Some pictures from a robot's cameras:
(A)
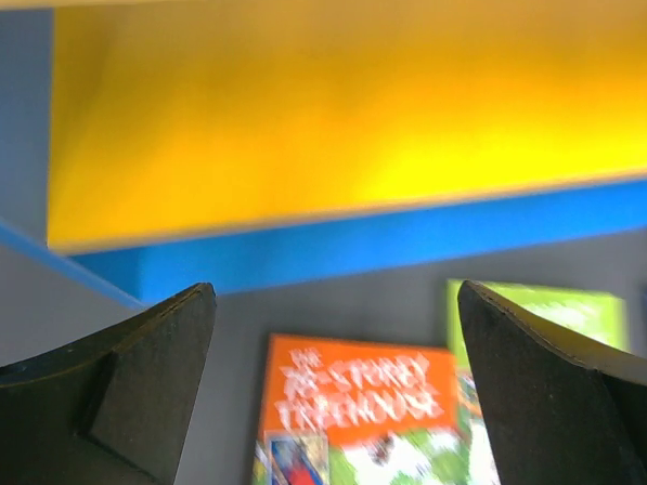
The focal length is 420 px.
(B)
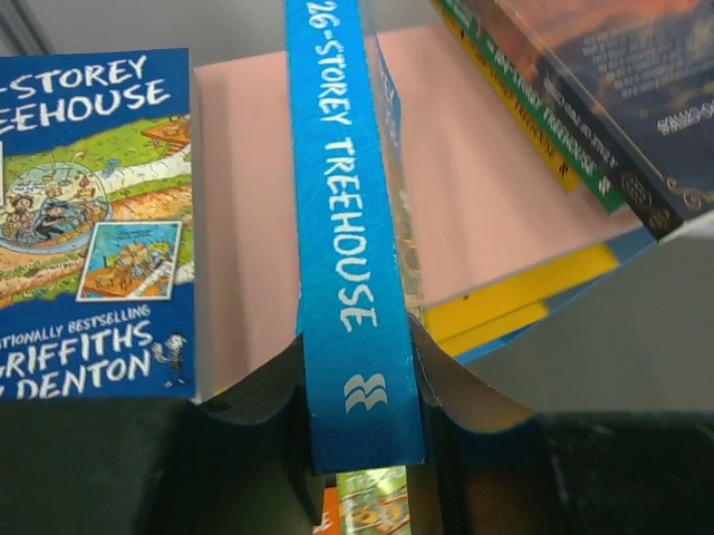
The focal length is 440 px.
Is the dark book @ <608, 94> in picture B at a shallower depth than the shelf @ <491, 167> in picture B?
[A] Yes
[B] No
A
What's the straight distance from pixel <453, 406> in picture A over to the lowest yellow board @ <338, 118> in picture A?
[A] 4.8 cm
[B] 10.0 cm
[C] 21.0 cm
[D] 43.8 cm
C
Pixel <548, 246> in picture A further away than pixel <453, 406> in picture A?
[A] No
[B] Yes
B
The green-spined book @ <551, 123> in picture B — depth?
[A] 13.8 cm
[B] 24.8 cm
B
